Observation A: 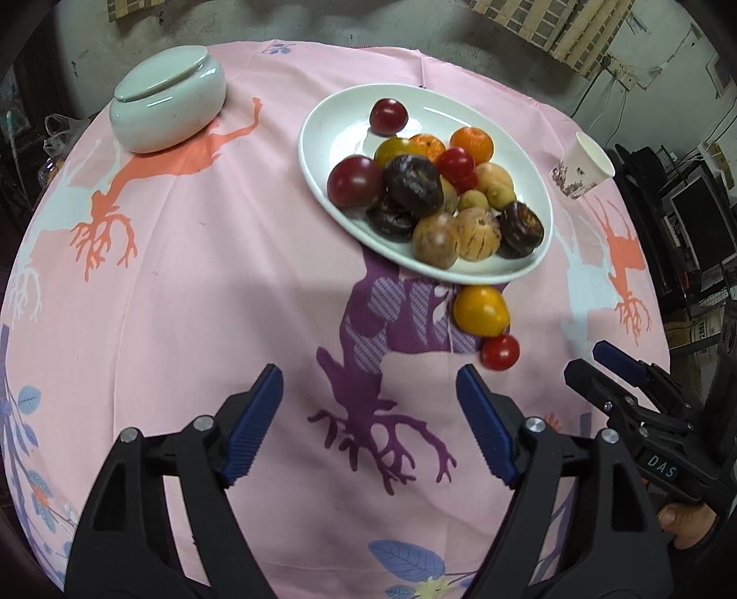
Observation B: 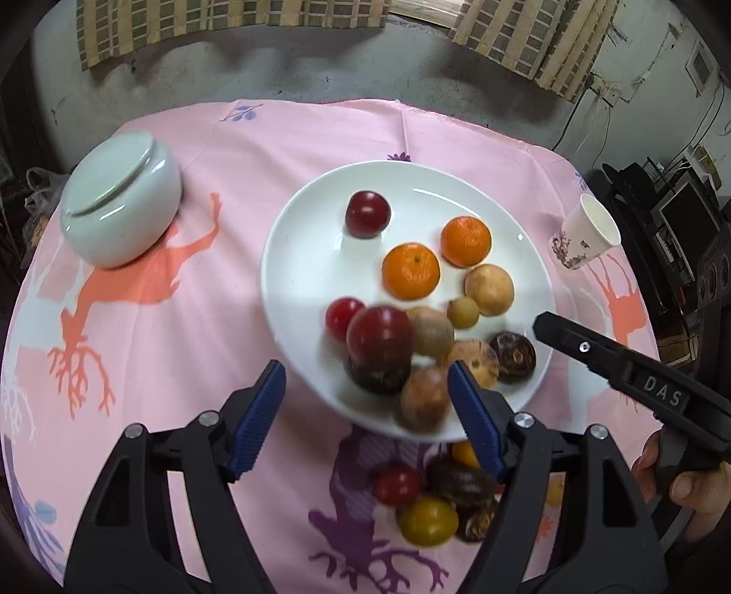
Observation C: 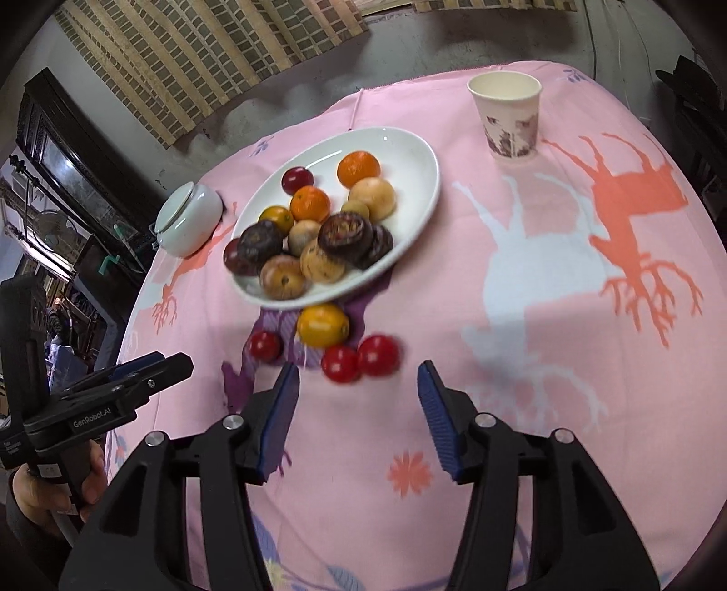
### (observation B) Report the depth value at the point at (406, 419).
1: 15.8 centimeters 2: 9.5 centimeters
1

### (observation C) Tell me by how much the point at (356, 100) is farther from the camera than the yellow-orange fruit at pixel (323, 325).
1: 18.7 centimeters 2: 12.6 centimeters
1

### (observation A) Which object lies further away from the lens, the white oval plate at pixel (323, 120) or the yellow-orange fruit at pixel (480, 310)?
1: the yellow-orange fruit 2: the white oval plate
2

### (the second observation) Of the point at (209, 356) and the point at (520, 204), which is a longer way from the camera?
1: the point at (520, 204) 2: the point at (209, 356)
1

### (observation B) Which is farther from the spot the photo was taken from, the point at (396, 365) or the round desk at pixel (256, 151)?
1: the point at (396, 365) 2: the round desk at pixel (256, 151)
2

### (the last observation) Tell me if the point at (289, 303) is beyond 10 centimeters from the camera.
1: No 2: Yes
2

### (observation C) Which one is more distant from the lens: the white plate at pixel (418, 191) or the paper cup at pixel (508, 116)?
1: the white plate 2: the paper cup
1

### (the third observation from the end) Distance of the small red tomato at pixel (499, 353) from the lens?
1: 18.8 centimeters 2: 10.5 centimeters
1

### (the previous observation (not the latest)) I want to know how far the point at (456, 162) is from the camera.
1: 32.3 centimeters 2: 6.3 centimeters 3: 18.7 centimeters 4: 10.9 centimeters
1

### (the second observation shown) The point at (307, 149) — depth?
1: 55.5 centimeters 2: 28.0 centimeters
2

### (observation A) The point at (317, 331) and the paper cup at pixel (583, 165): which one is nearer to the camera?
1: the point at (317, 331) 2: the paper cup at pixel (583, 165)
1

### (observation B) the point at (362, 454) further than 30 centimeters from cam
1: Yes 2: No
2

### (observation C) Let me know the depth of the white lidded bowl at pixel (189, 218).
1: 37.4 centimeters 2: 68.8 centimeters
1

